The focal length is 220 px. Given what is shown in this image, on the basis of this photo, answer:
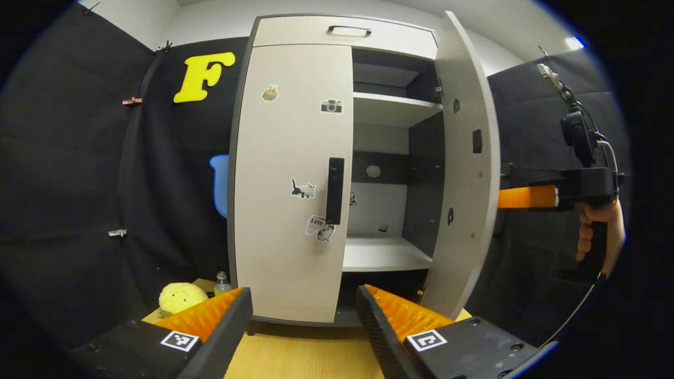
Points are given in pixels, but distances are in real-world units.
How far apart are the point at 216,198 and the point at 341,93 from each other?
675 mm

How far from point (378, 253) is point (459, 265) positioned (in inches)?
10.28

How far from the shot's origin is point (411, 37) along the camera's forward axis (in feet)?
1.442

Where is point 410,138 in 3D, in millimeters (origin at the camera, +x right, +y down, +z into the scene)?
(268, -205, 738)

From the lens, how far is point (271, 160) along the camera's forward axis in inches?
17.32

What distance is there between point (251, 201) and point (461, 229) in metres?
0.451

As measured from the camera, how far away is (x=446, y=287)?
0.404 m

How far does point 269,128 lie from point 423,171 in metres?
0.463

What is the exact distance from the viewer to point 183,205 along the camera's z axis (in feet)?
2.531

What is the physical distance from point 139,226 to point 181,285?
1.419ft

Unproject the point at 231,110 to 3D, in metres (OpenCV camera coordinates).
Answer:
(-0.426, -0.374, 0.772)

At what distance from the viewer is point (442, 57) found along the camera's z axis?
1.327 ft

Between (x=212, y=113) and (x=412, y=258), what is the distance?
95.7cm

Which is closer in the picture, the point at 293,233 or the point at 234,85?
the point at 293,233

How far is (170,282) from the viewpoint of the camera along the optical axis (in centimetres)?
78.2

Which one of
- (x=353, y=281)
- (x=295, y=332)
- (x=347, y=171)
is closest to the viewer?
(x=347, y=171)

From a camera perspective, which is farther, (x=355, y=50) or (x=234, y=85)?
(x=234, y=85)

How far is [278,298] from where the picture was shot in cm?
46.9

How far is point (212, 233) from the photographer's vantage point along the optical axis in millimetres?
801

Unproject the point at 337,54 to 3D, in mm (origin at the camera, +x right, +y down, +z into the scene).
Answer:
(15, -365, 434)

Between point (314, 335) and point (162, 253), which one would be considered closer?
point (314, 335)

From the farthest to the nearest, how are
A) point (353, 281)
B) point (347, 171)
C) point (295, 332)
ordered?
point (353, 281) → point (295, 332) → point (347, 171)

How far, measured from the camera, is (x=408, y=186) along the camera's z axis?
0.754 m
